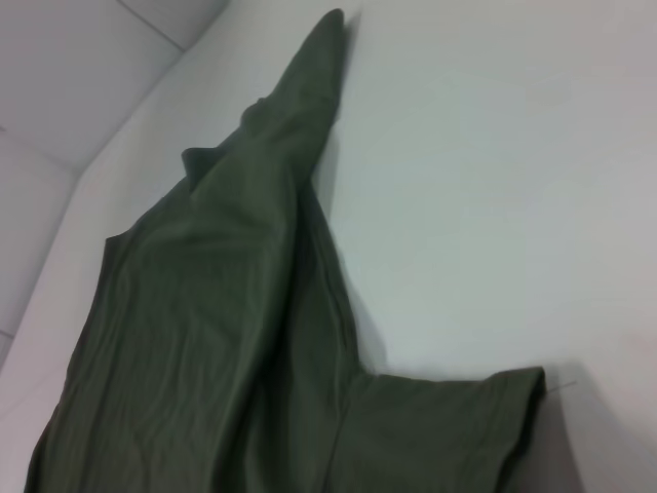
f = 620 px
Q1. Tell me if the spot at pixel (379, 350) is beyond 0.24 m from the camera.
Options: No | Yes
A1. Yes

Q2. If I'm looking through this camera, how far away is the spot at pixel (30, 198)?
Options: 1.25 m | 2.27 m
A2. 1.25 m

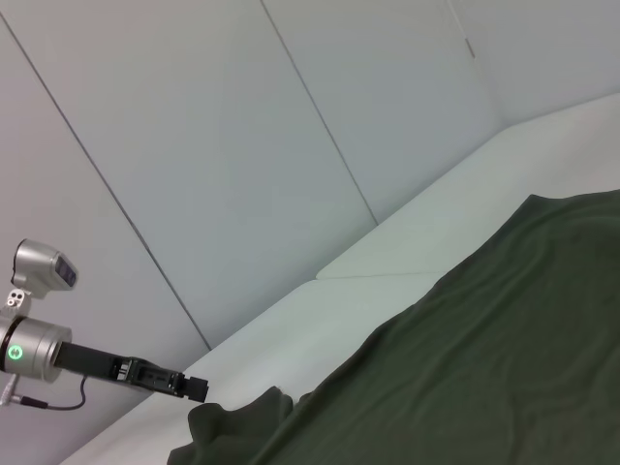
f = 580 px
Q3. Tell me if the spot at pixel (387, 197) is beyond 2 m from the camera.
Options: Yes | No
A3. No

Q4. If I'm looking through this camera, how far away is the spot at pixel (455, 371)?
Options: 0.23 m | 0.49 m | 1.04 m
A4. 0.49 m

